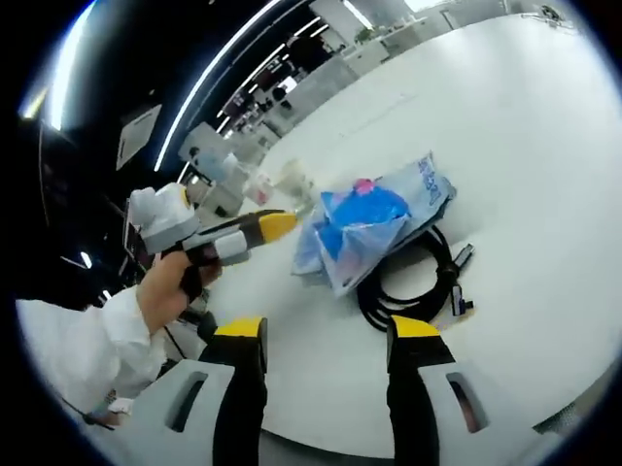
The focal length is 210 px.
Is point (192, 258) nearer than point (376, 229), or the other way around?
point (376, 229)

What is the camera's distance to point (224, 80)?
3.60m

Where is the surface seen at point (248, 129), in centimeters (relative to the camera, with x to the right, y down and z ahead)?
(-137.1, -182.0, 333.5)

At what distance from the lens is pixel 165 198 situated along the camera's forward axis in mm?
173

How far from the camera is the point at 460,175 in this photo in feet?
0.63

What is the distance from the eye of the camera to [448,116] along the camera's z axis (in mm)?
253

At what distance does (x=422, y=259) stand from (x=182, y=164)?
5477 millimetres

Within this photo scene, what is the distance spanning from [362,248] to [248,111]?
3.80 meters

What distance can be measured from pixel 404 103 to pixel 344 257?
399mm

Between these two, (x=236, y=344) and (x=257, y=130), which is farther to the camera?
(x=257, y=130)

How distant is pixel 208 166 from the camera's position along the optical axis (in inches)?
121.44

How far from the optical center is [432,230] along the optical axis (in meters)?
0.17

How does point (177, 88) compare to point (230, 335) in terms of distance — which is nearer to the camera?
point (230, 335)

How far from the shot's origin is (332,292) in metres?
0.23

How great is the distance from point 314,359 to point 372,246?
0.473ft

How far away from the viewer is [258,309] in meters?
0.32

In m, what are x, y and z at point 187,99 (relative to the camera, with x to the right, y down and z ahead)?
(-2.716, -2.577, 2.859)

